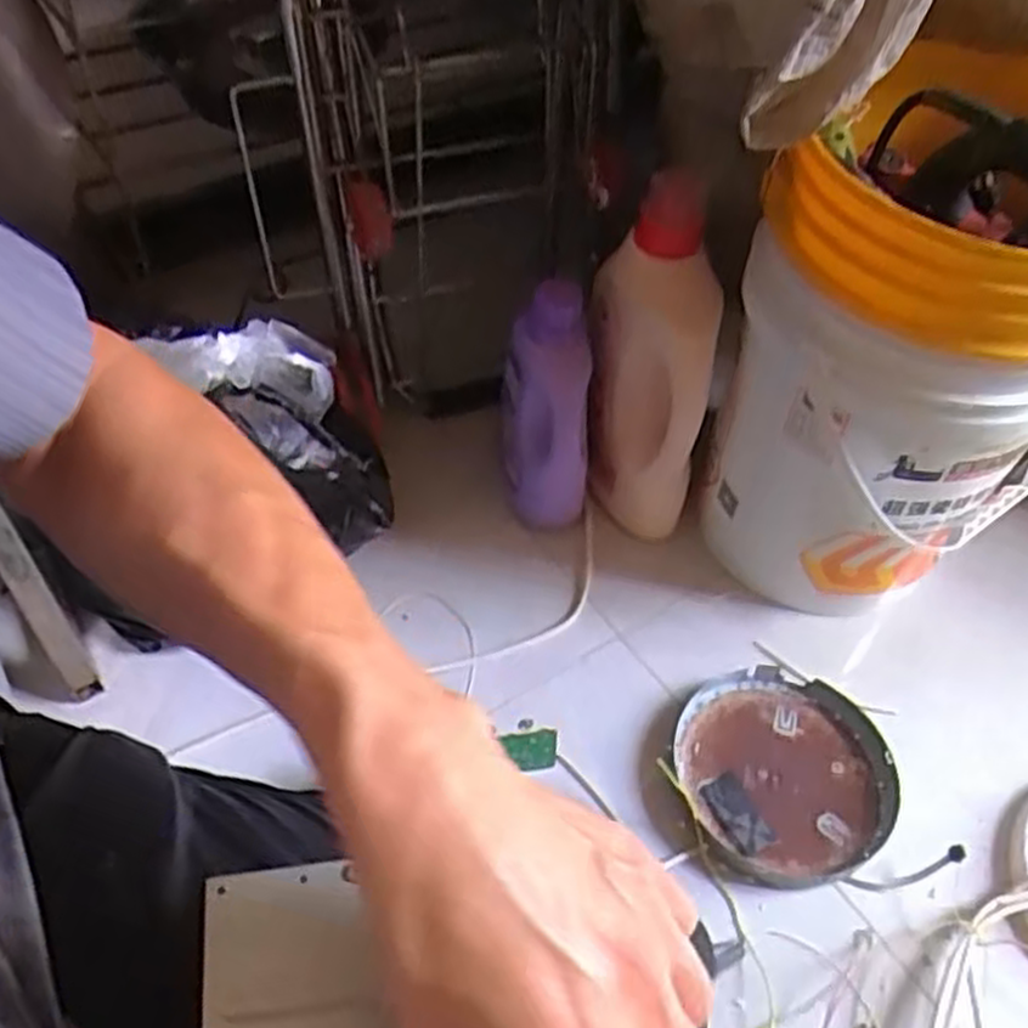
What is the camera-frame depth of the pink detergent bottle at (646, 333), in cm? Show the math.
Edge pixels: (660, 172), (653, 541)
Physical size parallel to the image plane ≈ 37.1 cm
Apparent size = √((660 - 653)² + (541 - 172)²) = 369 px
Focal length ≈ 930 px
Distance from the camera = focal length × physical size / apparent size = 930 × 37.1 / 369 = 93.5 cm
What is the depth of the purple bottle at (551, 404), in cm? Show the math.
Edge pixels: (551, 278), (540, 528)
Physical size parallel to the image plane ≈ 25.5 cm
Apparent size = √((551 - 540)² + (528 - 278)²) = 250 px
Distance from the camera = focal length × physical size / apparent size = 930 × 25.5 / 250 = 94.9 cm
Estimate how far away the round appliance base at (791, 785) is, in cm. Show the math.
Edge pixels: (668, 776), (899, 776)
Physical size parallel to the image plane ≈ 21.3 cm
Apparent size = 899 - 668 = 231 px
Distance from the camera = focal length × physical size / apparent size = 930 × 21.3 / 231 = 85.8 cm
